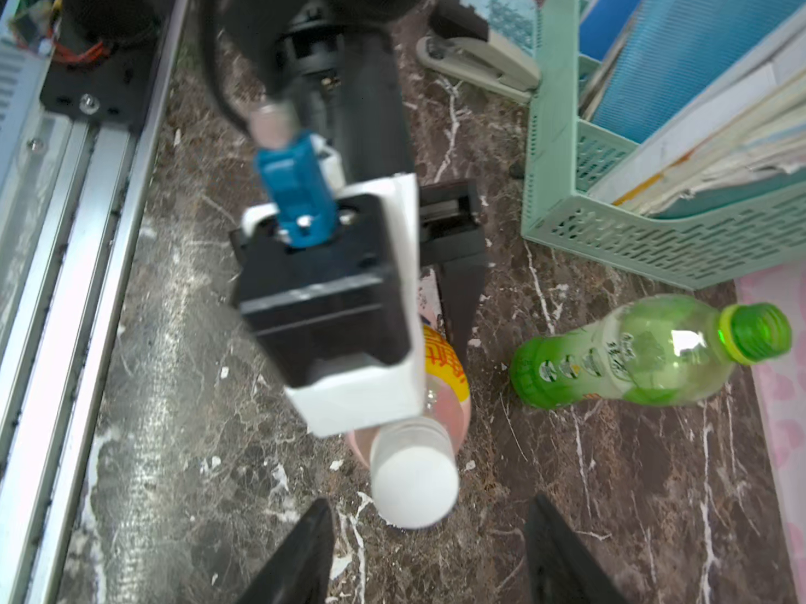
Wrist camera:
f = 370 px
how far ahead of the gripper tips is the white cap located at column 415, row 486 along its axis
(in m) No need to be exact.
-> 0.02 metres
